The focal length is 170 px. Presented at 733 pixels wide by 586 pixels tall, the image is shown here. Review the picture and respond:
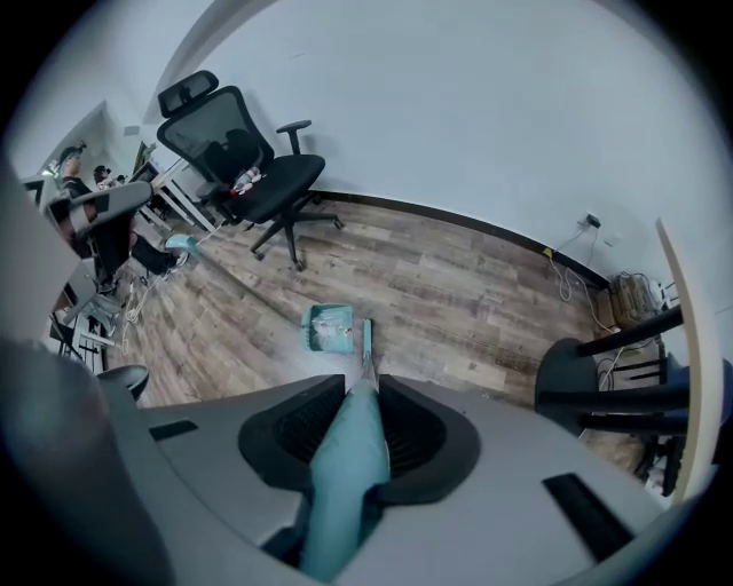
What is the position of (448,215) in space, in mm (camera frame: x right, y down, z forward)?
(530, -480, 981)

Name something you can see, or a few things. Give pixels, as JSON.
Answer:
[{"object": "teal broom stick", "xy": [349, 482]}]

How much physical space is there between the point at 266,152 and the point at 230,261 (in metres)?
0.868

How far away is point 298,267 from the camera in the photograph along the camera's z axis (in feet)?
3.270

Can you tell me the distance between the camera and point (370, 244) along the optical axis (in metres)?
1.033

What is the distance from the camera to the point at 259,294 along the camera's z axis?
1004 mm

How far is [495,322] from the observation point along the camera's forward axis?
0.732 m

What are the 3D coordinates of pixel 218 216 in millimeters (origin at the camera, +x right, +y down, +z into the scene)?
(-1691, -857, 1540)

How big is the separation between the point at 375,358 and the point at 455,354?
37.0 centimetres

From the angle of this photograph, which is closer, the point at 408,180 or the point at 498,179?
the point at 498,179

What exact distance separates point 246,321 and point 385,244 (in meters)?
0.979

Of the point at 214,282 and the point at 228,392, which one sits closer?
the point at 228,392

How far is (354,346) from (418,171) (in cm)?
98.8

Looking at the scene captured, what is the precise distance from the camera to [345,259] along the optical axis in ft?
3.326

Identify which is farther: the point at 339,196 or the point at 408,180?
the point at 339,196

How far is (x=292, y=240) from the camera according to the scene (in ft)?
3.260

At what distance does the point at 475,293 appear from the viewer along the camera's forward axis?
31.86 inches

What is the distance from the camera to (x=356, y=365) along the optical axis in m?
0.755
